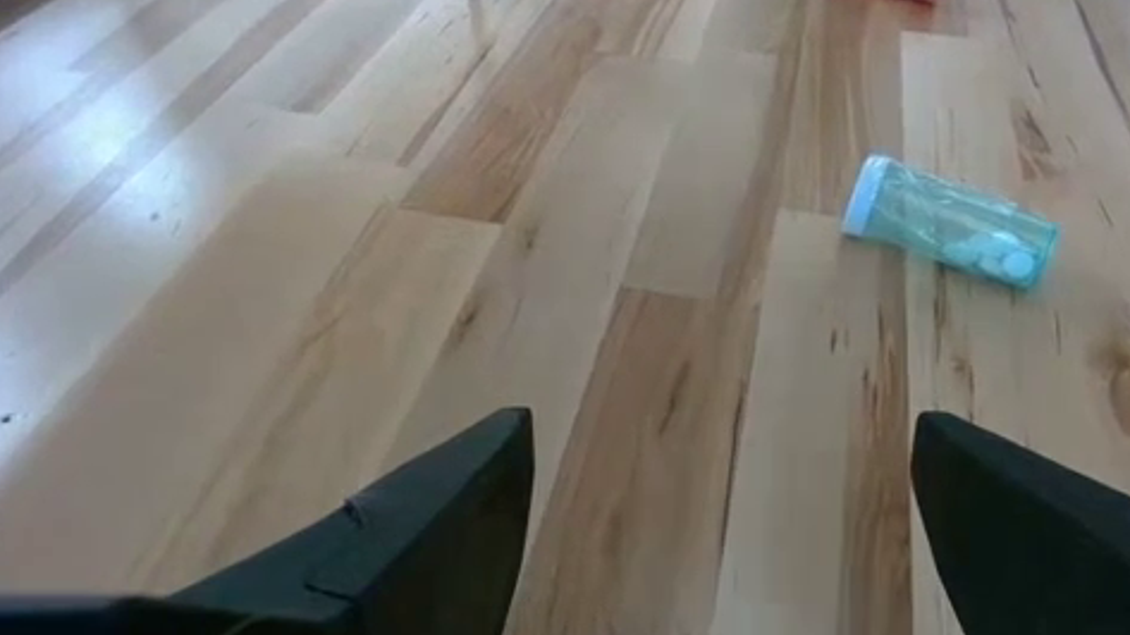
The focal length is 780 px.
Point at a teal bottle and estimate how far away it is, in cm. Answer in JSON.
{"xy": [949, 225], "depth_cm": 24.2}
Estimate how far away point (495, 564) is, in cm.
8.7
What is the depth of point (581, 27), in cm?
34.7
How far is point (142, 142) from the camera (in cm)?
27.8
